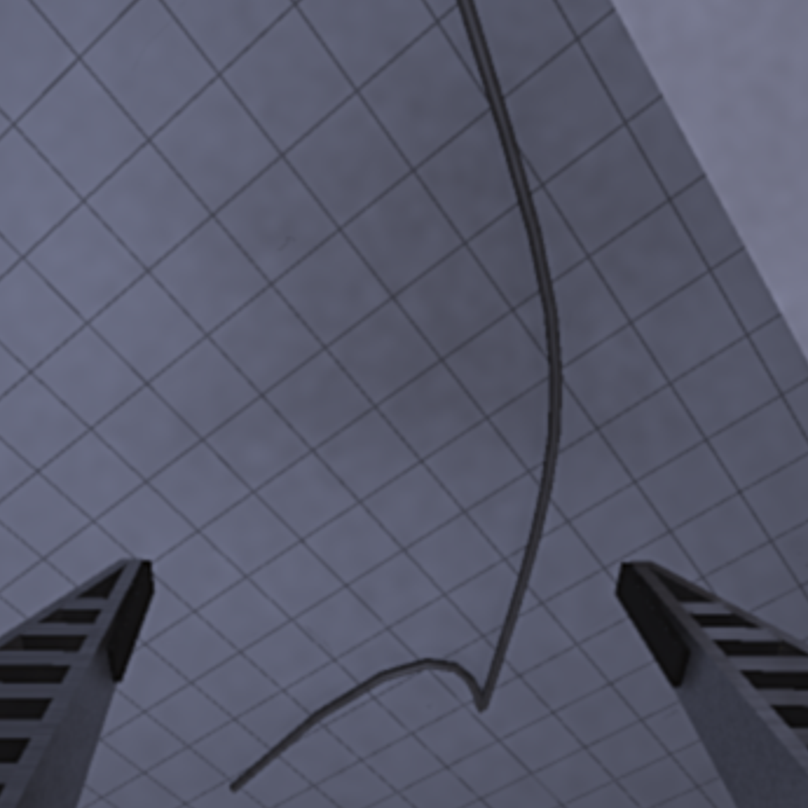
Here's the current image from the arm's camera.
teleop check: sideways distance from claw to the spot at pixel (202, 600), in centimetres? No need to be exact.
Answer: It's 6 cm left.
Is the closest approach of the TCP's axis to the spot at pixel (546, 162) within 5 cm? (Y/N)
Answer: N
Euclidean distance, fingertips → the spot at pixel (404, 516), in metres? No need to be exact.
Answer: My estimate: 0.13 m.
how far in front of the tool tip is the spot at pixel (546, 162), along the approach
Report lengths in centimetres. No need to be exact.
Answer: Roughly 11 cm ahead of the tips.
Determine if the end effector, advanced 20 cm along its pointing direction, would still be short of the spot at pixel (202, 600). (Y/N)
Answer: N
